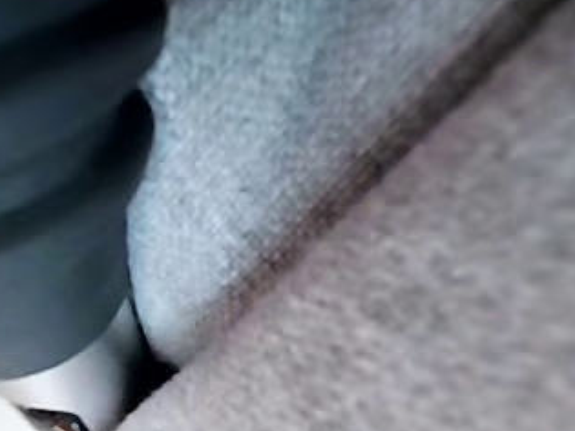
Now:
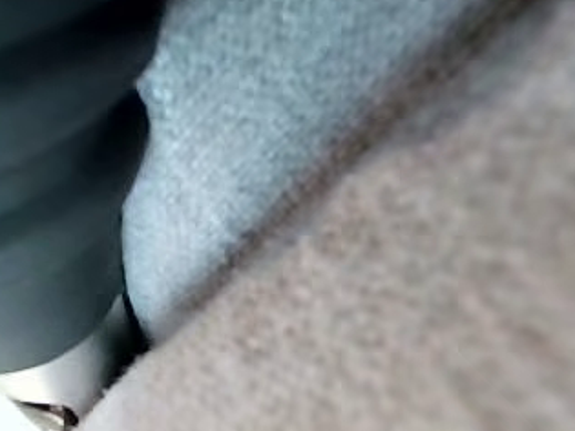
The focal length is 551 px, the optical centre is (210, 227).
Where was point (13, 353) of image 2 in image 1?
on the gripper
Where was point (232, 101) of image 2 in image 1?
moved
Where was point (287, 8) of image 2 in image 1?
moved
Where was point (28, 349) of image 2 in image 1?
on the gripper
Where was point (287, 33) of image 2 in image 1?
moved
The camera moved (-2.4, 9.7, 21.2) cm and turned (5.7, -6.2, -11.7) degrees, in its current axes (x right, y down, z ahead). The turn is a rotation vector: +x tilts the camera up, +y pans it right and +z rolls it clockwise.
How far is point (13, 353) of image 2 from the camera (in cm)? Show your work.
Same point in image 1: it moves with the camera, so can't triangulate
Estimated depth ≈ 8.6 cm
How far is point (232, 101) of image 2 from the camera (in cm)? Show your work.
Same point in image 1: it moved, so can't triangulate
Estimated depth ≈ 6.9 cm
